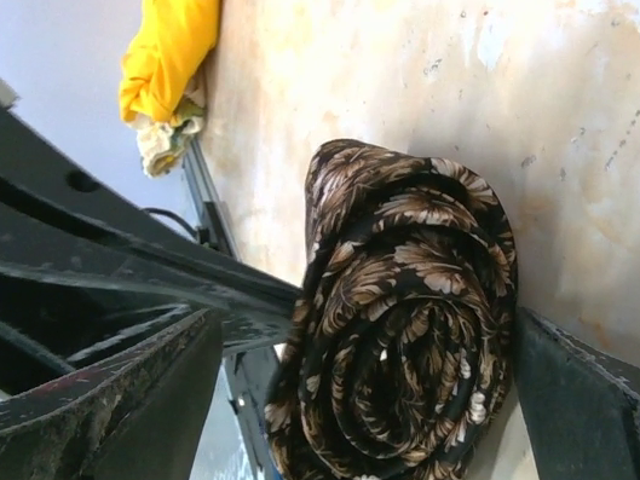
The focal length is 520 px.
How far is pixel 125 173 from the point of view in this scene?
0.755 metres

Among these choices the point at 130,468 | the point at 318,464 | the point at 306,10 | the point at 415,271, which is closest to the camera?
the point at 130,468

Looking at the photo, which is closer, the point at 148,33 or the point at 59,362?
the point at 59,362

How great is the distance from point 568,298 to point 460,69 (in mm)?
85

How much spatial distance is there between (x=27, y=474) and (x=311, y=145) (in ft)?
0.819

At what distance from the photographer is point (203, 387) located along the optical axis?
13.5cm

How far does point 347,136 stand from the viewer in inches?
10.03

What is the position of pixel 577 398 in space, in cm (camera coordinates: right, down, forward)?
(5.0, 3.1, 9.7)

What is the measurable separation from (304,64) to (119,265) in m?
0.196

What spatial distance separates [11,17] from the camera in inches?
24.56

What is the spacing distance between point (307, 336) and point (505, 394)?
0.060 m

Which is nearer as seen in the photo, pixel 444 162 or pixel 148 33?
pixel 444 162

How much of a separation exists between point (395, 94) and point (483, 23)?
0.057 meters

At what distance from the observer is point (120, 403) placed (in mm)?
93

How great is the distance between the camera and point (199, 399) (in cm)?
13.1

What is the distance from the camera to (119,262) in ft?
0.516

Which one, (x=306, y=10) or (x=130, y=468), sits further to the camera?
(x=306, y=10)

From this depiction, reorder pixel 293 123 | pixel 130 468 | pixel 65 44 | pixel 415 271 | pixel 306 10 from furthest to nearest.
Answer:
pixel 65 44
pixel 293 123
pixel 306 10
pixel 415 271
pixel 130 468

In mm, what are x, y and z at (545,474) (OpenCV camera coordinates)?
(52, 55, 115)

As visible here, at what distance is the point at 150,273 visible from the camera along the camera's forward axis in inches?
6.19

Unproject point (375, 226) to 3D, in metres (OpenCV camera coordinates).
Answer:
(0.015, -0.003, 0.133)

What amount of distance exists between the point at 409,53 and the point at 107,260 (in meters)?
0.131

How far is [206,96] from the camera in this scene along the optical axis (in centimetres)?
61.2
